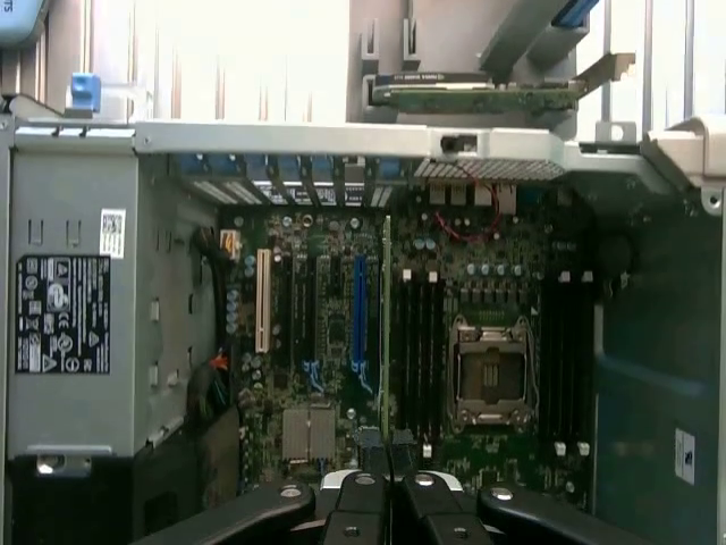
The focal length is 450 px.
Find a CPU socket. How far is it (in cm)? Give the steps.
Location: (490, 362)
Endpoints: (490, 327), (490, 424)
Size in the image = 424 - 327 = 97 px
True size: about 8.4 cm
Depth = focal length * true size / size in the image = 450 * 8.4 / 97 = 39.0 cm
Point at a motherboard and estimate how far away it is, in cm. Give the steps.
Location: (429, 318)
Endpoints: (226, 338), (593, 347)
Size in the image = sqrt((593 - 226)^2 + (347 - 338)^2) = 367 px
True size: about 32.0 cm
Depth = focal length * true size / size in the image = 450 * 32.0 / 367 = 39.2 cm
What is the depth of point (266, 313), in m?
0.373
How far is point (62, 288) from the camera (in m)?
0.237
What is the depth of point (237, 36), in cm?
40.2
